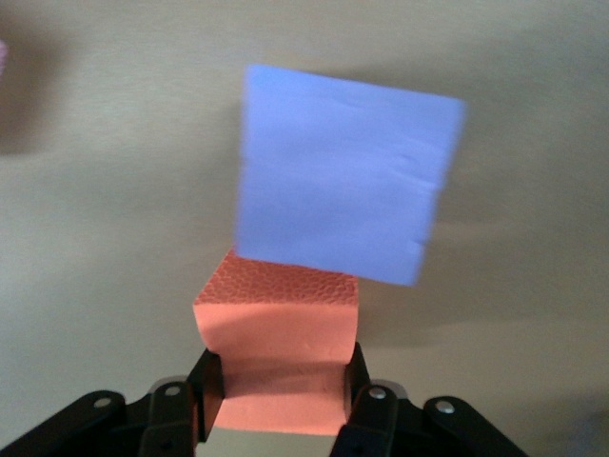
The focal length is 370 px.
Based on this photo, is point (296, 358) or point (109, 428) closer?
point (109, 428)

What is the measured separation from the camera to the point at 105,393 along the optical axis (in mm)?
110

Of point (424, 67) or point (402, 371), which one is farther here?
point (402, 371)

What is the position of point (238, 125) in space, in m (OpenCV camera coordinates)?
(-0.031, -0.048, 0.164)

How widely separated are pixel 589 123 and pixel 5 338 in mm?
335

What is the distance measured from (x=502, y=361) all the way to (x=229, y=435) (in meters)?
0.175

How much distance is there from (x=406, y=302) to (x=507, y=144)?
0.087m

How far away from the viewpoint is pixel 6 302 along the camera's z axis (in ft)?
0.720

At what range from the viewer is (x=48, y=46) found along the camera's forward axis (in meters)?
0.160

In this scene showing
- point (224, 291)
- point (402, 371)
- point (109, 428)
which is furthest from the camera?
point (402, 371)

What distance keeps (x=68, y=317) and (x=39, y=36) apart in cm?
15.1

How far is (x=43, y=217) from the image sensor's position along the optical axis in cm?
19.4

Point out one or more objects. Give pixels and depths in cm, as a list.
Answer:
- orange-red block (277,313): 13.2 cm
- purple block (343,181): 10.9 cm

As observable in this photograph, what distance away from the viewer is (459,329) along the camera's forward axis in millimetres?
191

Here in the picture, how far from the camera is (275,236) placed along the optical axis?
0.117 metres

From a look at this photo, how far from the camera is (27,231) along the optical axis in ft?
0.652

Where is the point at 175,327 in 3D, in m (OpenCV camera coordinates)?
(-0.076, 0.055, 0.212)

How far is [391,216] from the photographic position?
0.365ft
